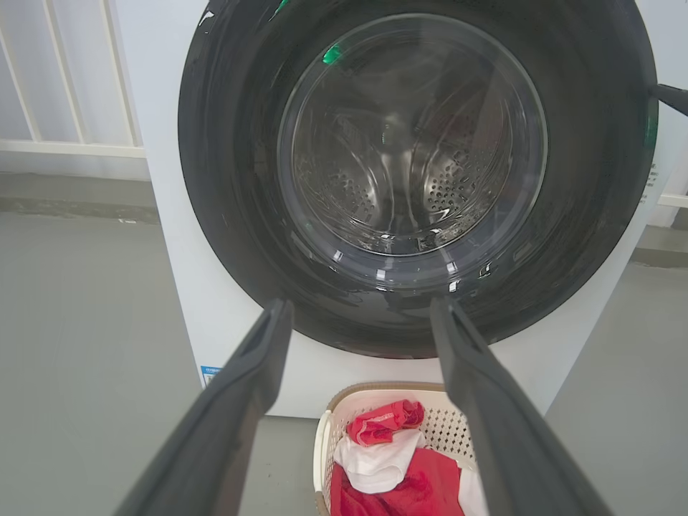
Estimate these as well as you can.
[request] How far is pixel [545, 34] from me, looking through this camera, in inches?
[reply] About 12.4 inches
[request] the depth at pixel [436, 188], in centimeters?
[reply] About 44.2 centimeters
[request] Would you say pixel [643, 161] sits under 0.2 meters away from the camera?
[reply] No
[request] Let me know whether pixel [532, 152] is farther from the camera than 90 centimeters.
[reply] No
